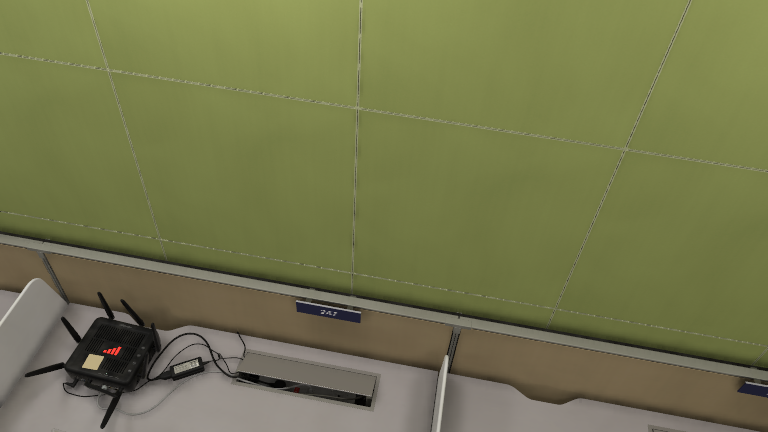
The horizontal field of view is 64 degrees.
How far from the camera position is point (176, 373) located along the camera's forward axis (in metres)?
1.810

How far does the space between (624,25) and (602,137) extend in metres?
0.248

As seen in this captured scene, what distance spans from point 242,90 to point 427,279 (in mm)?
706

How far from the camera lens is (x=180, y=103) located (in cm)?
139.8

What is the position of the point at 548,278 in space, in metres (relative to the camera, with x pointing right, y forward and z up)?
(0.425, 1.597, -0.162)

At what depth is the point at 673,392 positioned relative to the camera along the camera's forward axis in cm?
177.6

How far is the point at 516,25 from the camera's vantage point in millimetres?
1126

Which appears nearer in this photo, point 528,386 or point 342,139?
point 342,139

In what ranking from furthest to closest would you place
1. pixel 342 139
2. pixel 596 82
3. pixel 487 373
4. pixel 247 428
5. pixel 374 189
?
pixel 487 373, pixel 247 428, pixel 374 189, pixel 342 139, pixel 596 82

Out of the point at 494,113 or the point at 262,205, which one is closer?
the point at 494,113

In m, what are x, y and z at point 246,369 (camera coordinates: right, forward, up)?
(-0.406, 1.825, -0.453)

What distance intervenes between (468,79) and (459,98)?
0.049m

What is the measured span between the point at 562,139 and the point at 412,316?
694 mm

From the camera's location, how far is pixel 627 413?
72.19 inches

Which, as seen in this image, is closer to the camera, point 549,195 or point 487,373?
point 549,195

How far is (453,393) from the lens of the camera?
1846 mm

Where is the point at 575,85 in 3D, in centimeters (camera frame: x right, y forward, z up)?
(36.9, 119.1, 25.1)

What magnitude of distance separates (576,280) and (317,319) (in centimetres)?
74.7

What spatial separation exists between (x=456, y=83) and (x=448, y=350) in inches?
35.18

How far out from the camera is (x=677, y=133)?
48.29 inches

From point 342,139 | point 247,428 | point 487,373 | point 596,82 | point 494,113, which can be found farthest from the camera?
point 487,373

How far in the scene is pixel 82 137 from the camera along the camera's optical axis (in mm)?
1531

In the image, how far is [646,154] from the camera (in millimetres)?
1275
